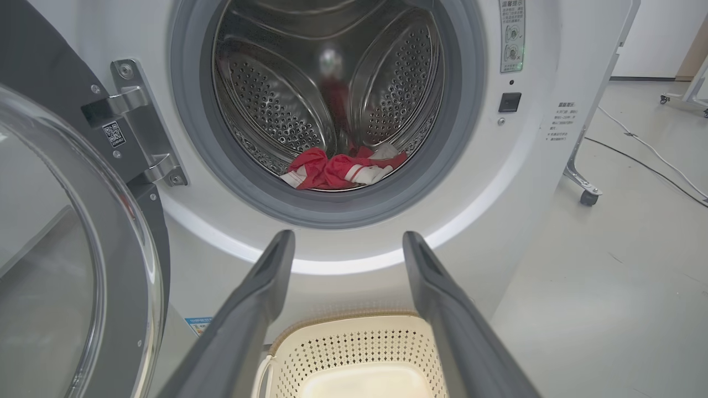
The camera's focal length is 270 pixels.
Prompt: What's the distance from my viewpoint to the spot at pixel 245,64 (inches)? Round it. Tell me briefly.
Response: The spot at pixel 245,64 sits 23 in from the camera.

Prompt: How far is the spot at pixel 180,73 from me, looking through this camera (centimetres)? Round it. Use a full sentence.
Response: In this image, the depth of the spot at pixel 180,73 is roughly 25 cm.

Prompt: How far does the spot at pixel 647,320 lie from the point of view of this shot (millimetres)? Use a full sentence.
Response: The spot at pixel 647,320 has a depth from the camera of 556 mm.

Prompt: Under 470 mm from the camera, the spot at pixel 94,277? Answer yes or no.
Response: yes

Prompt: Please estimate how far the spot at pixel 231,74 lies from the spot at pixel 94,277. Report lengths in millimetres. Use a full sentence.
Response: A string stretched from the spot at pixel 231,74 to the spot at pixel 94,277 would measure 539 mm.

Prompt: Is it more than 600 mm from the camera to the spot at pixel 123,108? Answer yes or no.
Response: no

